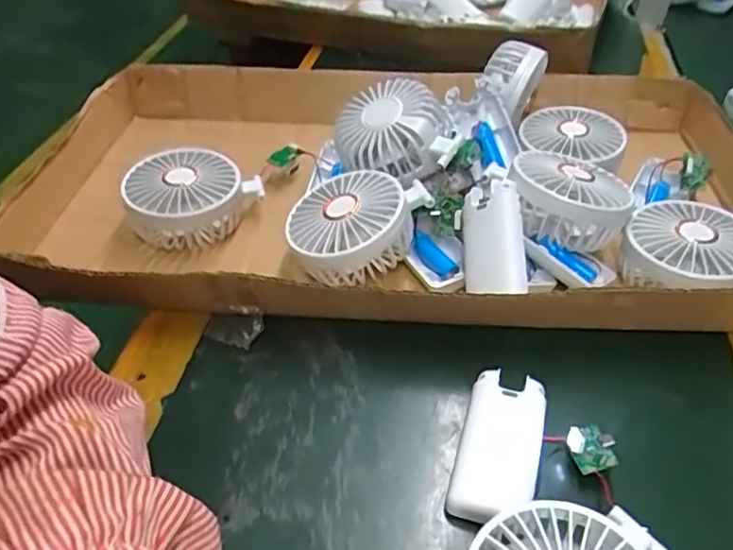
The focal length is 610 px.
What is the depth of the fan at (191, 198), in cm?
47.7
